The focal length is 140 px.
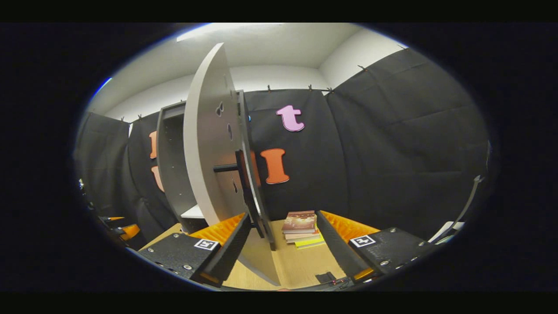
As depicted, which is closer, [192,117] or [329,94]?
[192,117]

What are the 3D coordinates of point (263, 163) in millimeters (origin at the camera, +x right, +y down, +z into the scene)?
(-100, 46, 921)

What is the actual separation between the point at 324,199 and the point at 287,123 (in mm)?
667

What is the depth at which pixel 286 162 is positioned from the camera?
3.066 ft

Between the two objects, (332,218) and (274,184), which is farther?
(274,184)

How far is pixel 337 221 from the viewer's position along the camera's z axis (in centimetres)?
11.1

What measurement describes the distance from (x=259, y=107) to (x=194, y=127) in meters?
0.916

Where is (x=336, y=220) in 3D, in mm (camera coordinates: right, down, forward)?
(55, 68, 113)

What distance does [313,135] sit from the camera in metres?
0.936

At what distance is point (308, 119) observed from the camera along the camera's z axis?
0.948m

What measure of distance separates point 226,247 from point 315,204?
3.095 ft

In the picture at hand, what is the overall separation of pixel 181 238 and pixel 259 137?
88.6 centimetres

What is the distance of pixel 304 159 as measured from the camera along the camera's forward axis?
935 mm

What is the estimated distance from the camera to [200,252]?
57mm

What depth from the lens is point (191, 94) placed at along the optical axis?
0.352ft

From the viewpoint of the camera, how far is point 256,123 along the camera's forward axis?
92.7 cm

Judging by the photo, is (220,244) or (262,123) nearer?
(220,244)
